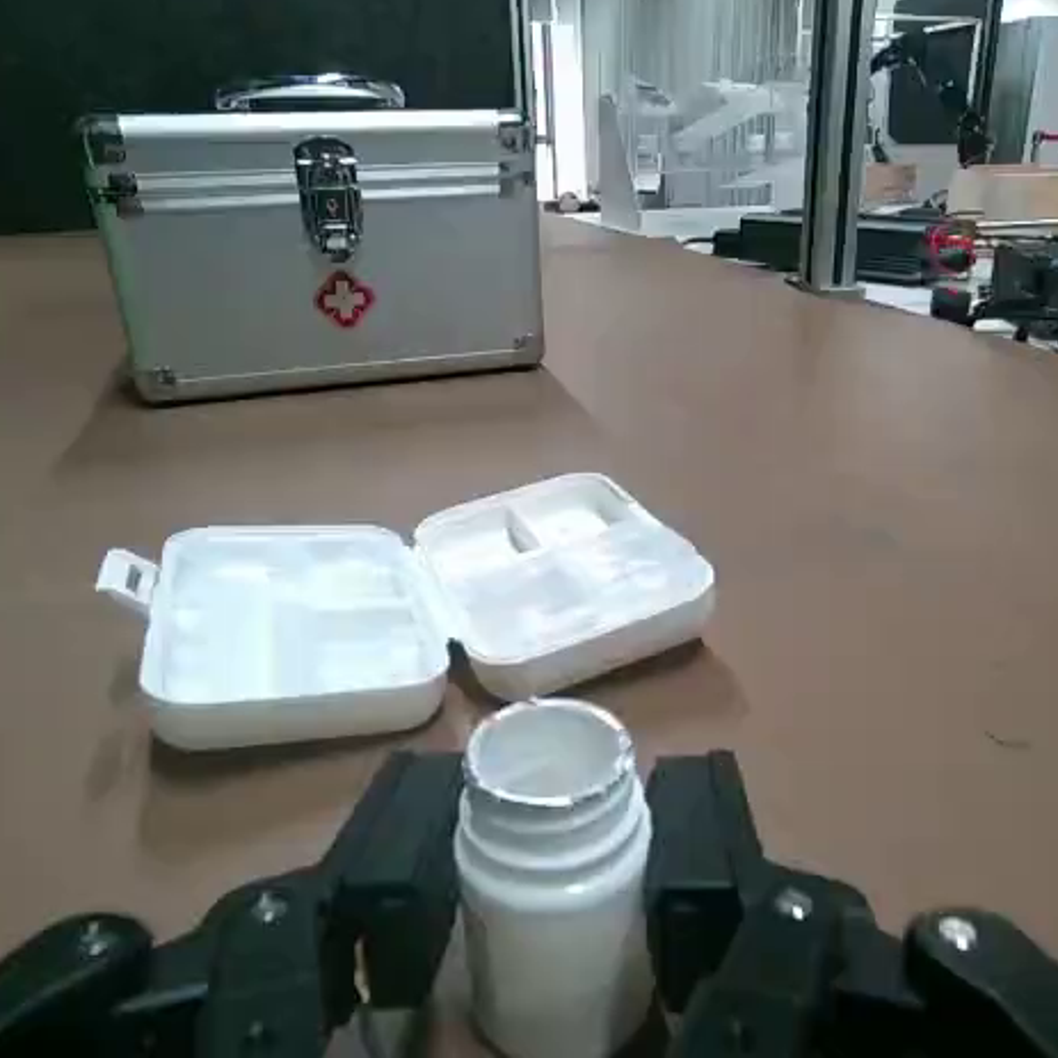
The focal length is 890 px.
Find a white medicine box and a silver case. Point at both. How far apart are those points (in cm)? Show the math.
White medicine box: at (293, 634), depth ~ 25.0 cm
Silver case: at (215, 263), depth ~ 49.6 cm
Difference across the image ~ 22.2 cm
Depth difference = 49.6 - 25.0 = 24.6 cm
Total distance = sqrt(difference across the image**2 + depth difference**2) = sqrt(22.2**2 + 24.6**2) = 33.1 cm
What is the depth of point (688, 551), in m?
0.268
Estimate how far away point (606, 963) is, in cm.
12.9
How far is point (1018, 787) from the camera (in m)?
0.208
